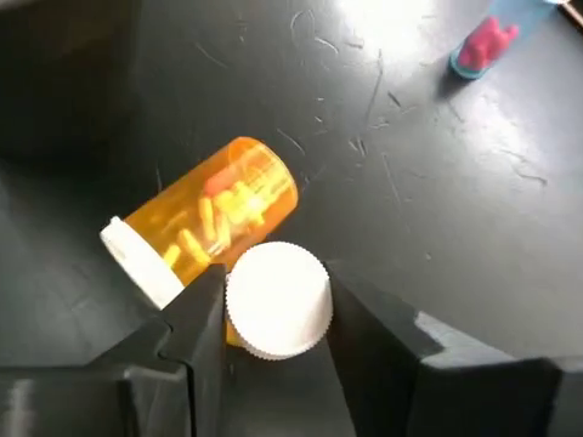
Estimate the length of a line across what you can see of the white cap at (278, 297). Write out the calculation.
Physical span ≈ 2.4 cm
Edges: (269, 243), (288, 357)
Span in the image = √((288 − 269)² + (357 − 243)²) = 116 px
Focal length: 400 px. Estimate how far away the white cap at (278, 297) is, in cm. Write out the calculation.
Distance from the camera = focal length × physical span ÷ span in the image = 400 × 2.4 ÷ 116 = 8.3 cm
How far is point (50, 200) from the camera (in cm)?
17.5
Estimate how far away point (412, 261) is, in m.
0.185
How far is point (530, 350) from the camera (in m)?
0.173
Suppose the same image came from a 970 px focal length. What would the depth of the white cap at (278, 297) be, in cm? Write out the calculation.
Distance from the camera = focal length × physical span ÷ span in the image = 970 × 2.4 ÷ 116 = 20.1 cm
